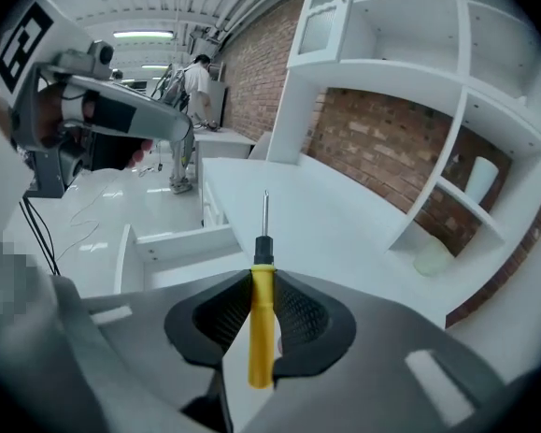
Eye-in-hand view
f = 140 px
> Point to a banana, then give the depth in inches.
Not in view
